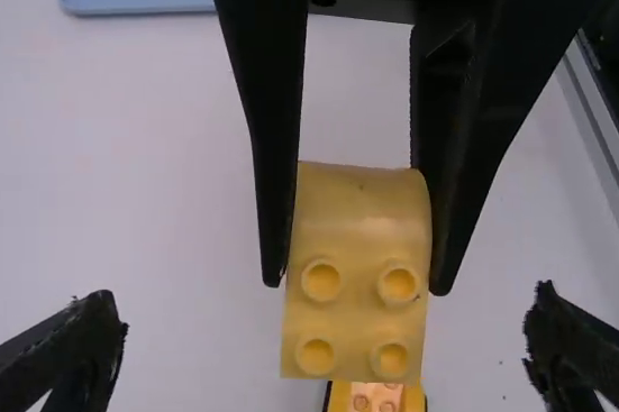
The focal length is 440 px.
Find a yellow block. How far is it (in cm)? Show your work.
Position in the image: (360, 268)
Opposite edges: (350, 381), (364, 168)
Apparent span = √((364 − 350)² + (381 − 168)²) = 213 px
Actual span ≈ 4.7 cm
Depth = focal length × actual span ÷ apparent span = 440 × 4.7 ÷ 213 = 9.7 cm
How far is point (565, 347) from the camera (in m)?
0.08
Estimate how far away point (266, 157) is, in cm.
8.4
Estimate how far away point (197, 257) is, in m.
0.33
